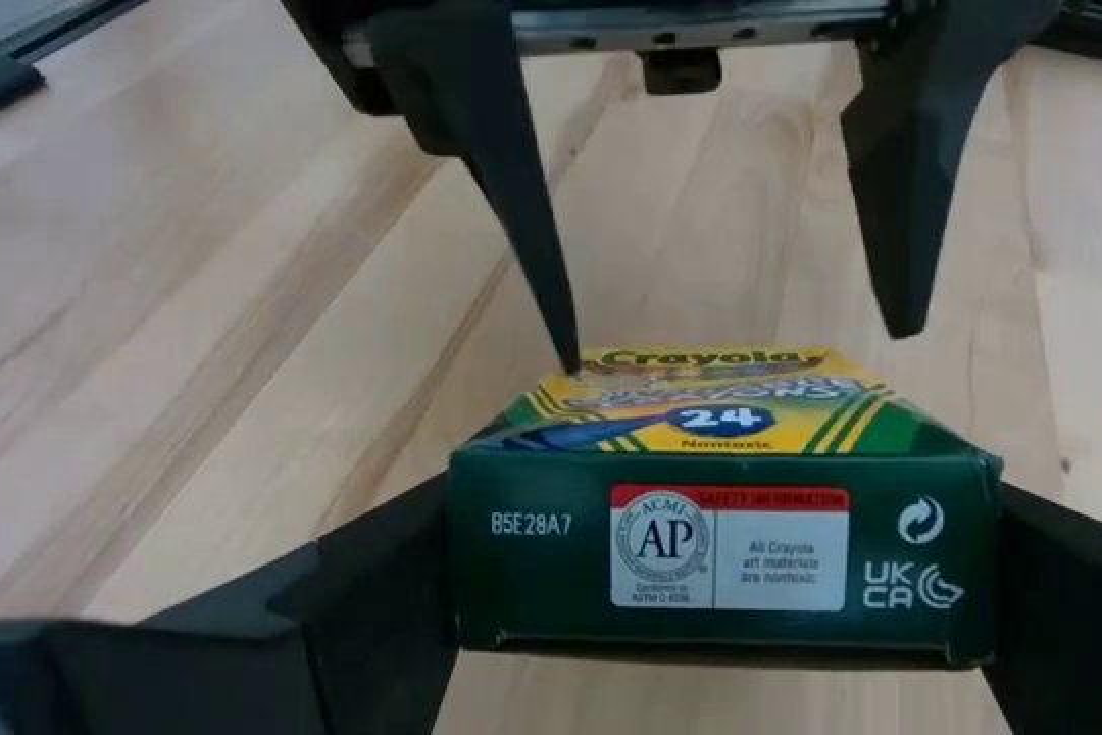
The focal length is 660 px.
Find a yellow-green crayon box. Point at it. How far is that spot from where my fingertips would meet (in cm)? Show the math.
Where the fingertips would meet: at (701, 483), depth: about 10.9 cm
Yellow-green crayon box: at (713, 501), depth: about 7.7 cm
Ahead = object depth - fingertip depth = 7.7 - 10.9 = -3.2 cm
Right of the fingertips: about -0.2 cm
Down from the fingertips: about -0.3 cm
Distance = sqrt(ahead^2 + right^2 + down^2) = sqrt((-3.2)^2 + (-0.2)^2 + (-0.3)^2) = 3.2 cm
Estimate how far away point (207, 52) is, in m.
0.29
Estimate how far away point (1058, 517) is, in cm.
8.2
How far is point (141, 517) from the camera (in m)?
0.16
